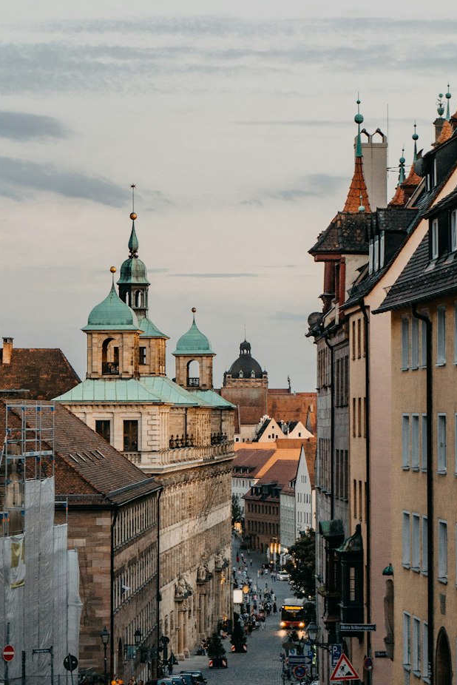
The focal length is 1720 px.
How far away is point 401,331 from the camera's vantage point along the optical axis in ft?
151

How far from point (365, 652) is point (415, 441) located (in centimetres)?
1253

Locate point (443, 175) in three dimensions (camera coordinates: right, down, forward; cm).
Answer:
(573, -444, 4568)

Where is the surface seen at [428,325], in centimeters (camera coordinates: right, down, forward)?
(482, -42, 4135)

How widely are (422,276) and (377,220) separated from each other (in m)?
10.3

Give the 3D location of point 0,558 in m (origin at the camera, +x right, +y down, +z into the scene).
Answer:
(-7.75, 7.35, 58.71)

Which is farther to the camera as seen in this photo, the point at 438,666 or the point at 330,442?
the point at 330,442

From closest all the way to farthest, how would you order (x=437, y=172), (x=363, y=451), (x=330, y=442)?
(x=437, y=172) → (x=363, y=451) → (x=330, y=442)

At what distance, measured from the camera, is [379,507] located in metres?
52.7

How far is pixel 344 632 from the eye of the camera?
47.6 meters

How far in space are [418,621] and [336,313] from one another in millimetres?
22956

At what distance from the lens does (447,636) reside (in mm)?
39643

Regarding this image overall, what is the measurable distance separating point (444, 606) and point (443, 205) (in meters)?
9.32

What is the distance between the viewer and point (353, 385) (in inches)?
2244

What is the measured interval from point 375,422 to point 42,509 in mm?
18377

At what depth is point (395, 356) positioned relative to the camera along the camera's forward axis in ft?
152

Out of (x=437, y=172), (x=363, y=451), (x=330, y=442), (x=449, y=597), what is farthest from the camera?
(x=330, y=442)

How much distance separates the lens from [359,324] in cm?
5496

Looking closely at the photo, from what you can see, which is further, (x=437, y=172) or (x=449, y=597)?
(x=437, y=172)

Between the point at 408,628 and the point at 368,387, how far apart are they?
9928 mm

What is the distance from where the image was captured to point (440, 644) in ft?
134

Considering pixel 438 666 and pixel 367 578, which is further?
pixel 367 578

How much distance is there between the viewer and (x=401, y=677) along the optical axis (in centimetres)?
4587
